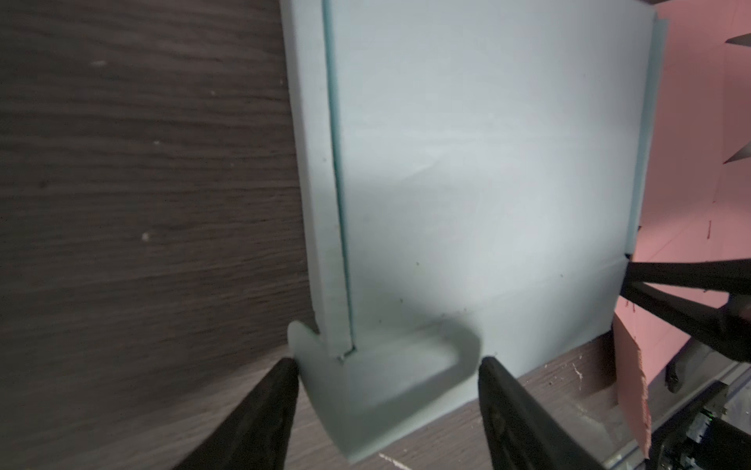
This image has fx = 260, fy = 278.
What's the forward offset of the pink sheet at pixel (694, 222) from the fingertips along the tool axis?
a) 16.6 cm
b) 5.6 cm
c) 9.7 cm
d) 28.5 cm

a) 16.6 cm

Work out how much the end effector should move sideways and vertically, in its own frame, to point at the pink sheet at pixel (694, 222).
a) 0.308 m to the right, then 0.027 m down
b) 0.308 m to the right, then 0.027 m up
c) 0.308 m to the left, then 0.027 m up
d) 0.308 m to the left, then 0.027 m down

a) 0.308 m to the right, then 0.027 m down

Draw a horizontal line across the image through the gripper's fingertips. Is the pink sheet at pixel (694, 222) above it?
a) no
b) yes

b) yes

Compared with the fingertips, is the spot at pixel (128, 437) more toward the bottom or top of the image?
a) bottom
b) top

a) bottom

